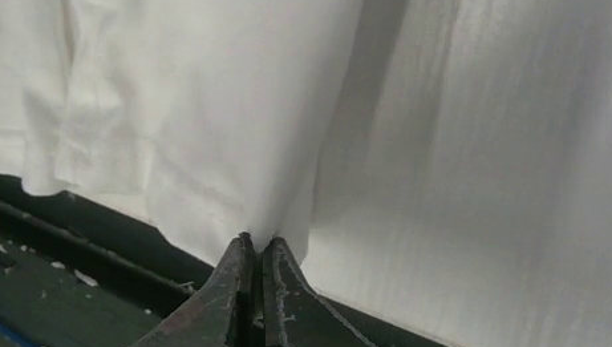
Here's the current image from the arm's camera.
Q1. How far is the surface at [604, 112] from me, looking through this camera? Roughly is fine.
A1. 12 centimeters or so.

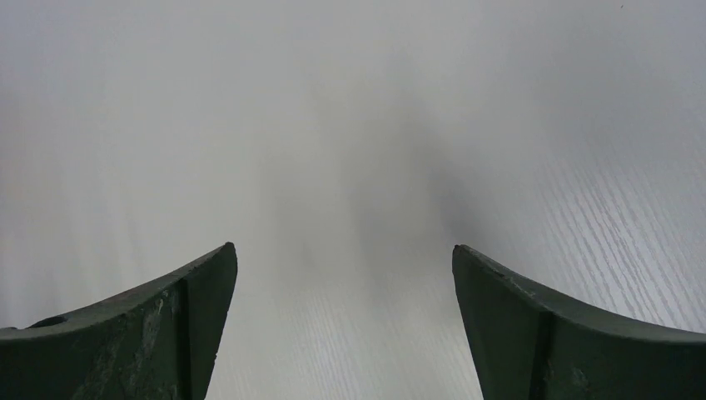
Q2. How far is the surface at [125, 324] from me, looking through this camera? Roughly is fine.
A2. 7 centimeters or so.

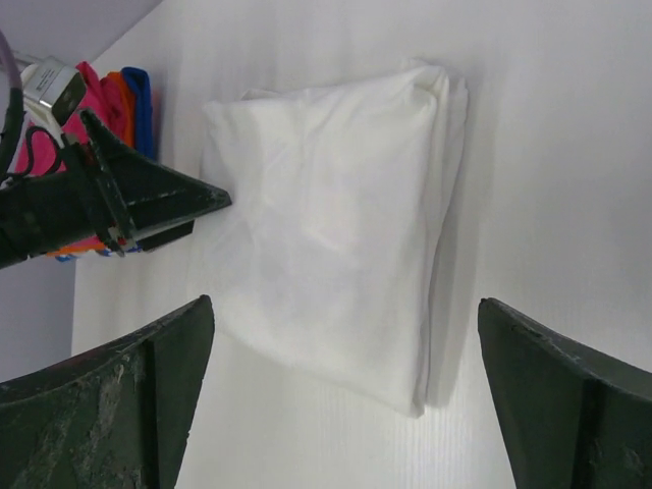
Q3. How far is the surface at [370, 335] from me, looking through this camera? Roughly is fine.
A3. 27 centimeters or so.

